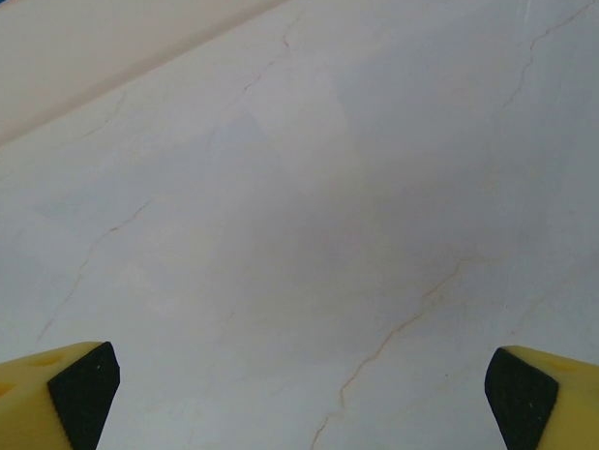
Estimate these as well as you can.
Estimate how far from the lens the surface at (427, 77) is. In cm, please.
30.6
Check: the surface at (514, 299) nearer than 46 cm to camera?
Yes
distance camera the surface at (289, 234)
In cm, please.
27.9
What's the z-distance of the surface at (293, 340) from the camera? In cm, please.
23.9
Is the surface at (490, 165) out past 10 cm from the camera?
Yes
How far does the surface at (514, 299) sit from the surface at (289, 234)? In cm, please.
14.8
